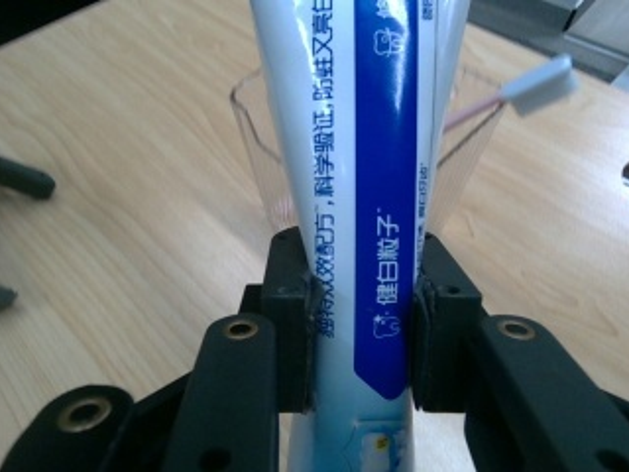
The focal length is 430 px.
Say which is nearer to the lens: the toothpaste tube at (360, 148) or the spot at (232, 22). the toothpaste tube at (360, 148)
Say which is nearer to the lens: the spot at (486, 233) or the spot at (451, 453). the spot at (451, 453)
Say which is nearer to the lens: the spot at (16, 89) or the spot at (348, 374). the spot at (348, 374)
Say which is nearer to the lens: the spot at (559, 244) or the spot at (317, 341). the spot at (317, 341)
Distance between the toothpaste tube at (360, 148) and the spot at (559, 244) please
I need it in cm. 26.3 cm
